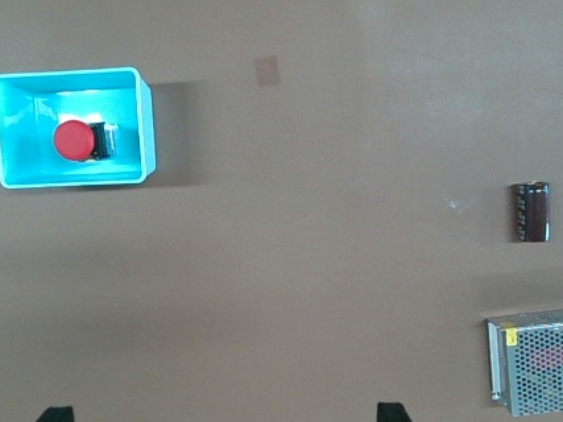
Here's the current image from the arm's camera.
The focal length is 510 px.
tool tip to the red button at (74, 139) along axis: 33cm.
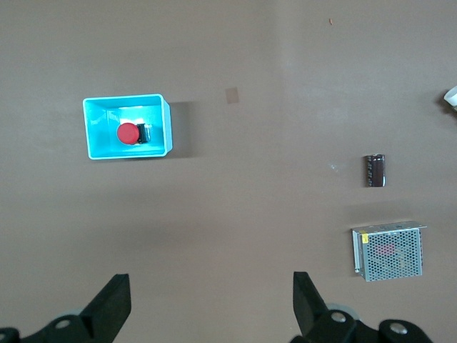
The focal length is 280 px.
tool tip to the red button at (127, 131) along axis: 33cm.
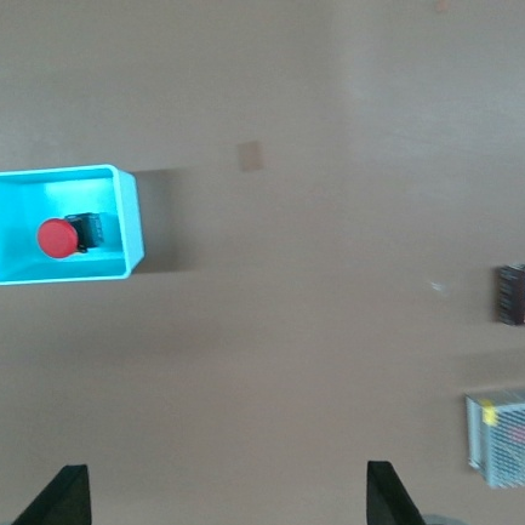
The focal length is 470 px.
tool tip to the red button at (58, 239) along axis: 29cm.
